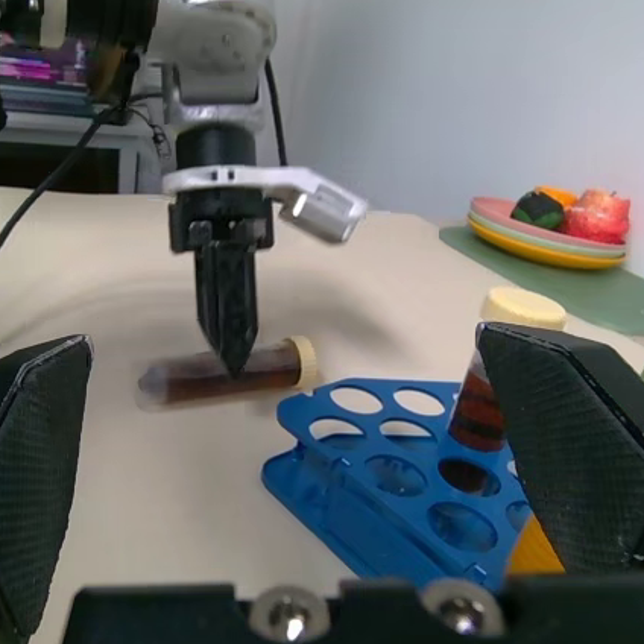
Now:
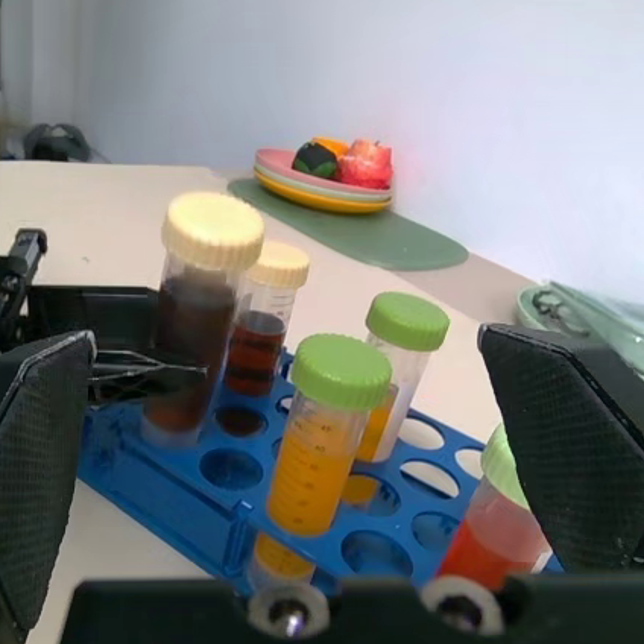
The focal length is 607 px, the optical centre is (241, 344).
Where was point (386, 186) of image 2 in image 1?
[621, 240]
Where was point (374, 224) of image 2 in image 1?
[604, 281]
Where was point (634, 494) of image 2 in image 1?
on the gripper
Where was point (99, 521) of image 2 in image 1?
[310, 557]
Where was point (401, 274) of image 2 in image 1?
[637, 338]
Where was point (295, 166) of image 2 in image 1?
[515, 215]
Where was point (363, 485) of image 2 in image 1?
hidden
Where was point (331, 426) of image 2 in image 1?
hidden
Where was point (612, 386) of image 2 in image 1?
on the gripper
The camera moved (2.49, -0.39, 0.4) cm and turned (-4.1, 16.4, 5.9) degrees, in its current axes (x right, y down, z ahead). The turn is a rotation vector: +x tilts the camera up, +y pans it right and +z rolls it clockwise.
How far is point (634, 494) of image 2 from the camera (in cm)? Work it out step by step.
Match in image 1: it moves with the camera, so can't triangulate
Estimated depth ≈ 6.6 cm
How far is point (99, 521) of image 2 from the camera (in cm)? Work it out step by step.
Match in image 1: (310, 557)
Lens distortion: small
With the camera's turn undone = (310, 557) rotated by (4.1, -16.4, -5.9) degrees = (155, 511)
Parallax in x = 155 - 99 = 56 px
Pixels from centre = 155 - 241 = -86 px
Depth = (focal length × move right - pixels from centre × move ahead) / parallax = (607 × 2.49 - (-86) × 0.4) / 56 = (1511.43 - (-34.4)) / 56 = 1545.83 / 56 = 27.6 cm
